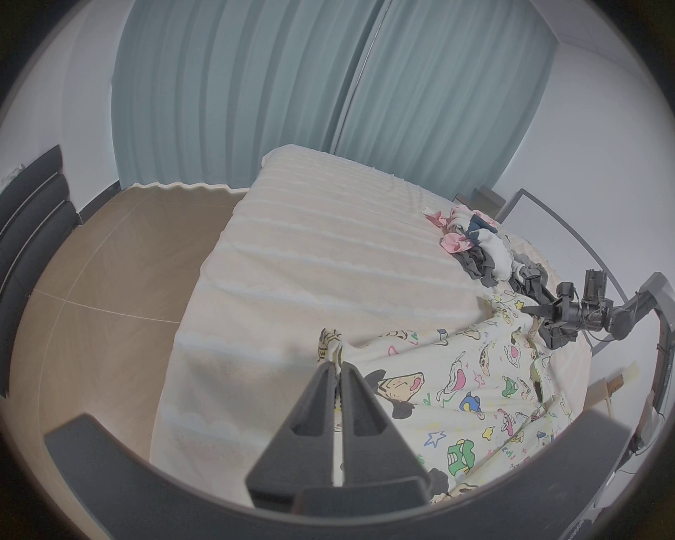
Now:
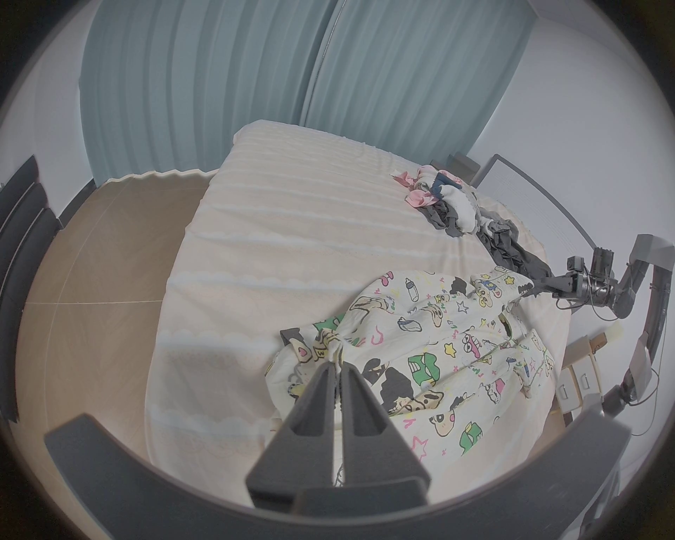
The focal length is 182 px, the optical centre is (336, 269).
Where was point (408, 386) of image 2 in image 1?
[444, 482]
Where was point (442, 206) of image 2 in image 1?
[479, 254]
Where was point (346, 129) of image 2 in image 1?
[375, 159]
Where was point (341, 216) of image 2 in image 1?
[378, 267]
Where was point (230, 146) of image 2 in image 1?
[258, 168]
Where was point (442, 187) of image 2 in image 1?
[479, 232]
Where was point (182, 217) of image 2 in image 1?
[204, 234]
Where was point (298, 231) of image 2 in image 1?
[332, 287]
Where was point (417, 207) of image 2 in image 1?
[452, 253]
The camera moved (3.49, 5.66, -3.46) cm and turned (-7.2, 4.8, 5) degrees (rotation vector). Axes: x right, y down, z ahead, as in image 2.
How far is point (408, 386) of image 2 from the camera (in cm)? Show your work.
Same point in image 1: (444, 482)
Lens distortion: too large to triangulate
Depth by eye ≈ 15.1 cm
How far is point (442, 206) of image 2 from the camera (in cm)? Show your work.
Same point in image 1: (479, 254)
Lens distortion: too large to triangulate
Depth by eye ≈ 49.4 cm
